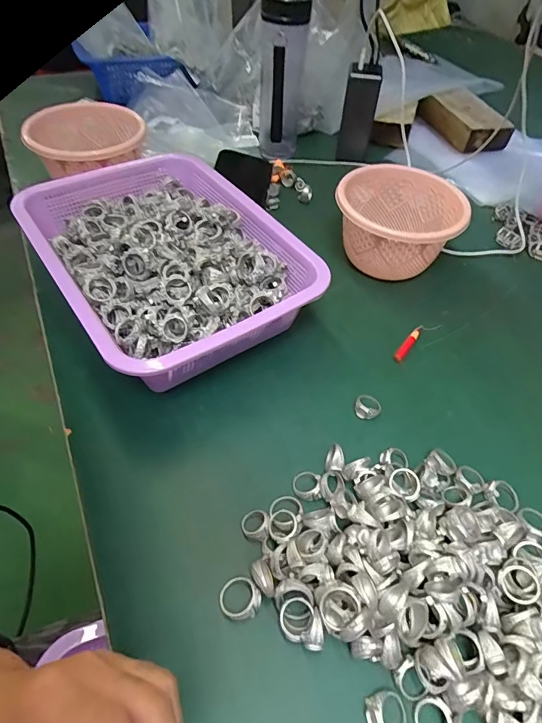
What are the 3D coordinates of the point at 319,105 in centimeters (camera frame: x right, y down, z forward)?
(8.6, -45.5, 75.4)

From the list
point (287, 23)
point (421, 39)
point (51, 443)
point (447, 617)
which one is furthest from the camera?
point (421, 39)

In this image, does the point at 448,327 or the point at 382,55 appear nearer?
the point at 448,327

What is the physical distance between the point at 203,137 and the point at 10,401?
918 millimetres

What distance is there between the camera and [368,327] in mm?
474

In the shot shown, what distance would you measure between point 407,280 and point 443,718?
0.427 metres

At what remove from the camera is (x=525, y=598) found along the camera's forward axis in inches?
11.52

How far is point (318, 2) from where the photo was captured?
0.634 metres

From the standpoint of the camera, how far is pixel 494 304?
0.518 meters

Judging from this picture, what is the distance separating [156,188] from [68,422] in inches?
11.85

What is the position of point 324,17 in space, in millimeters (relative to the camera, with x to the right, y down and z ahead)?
(86, -548, 677)

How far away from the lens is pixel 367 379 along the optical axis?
1.403 feet

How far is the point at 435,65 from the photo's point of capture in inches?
41.46

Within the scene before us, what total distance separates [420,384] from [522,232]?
1.066 feet

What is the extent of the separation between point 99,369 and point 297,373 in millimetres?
193

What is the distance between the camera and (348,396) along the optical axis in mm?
414

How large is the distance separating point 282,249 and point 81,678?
1.212ft

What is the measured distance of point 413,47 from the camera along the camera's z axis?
3.492 ft

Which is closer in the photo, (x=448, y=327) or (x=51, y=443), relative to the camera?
(x=448, y=327)

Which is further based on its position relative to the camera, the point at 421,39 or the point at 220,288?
the point at 421,39

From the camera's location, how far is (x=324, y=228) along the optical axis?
58.3cm

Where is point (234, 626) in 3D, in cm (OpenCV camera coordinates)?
(-2.5, 18.1, 29.1)

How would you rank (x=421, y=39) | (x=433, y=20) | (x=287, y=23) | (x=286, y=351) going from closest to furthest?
(x=286, y=351) → (x=287, y=23) → (x=421, y=39) → (x=433, y=20)
